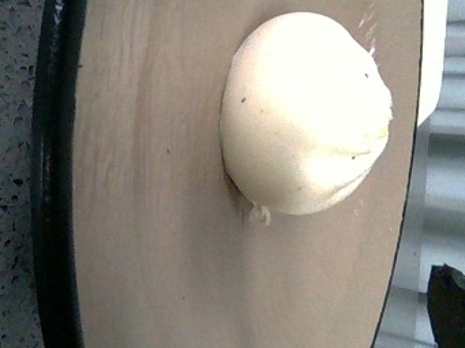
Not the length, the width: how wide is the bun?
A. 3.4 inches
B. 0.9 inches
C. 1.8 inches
C

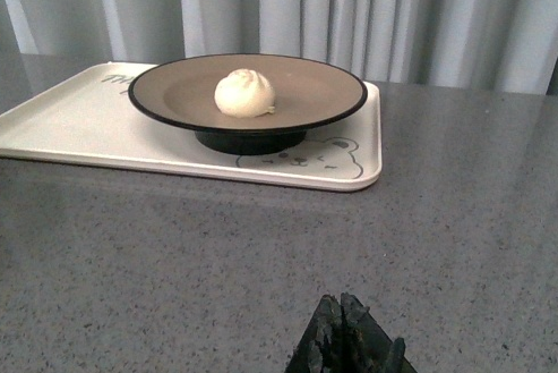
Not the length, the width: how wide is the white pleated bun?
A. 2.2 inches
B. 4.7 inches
A

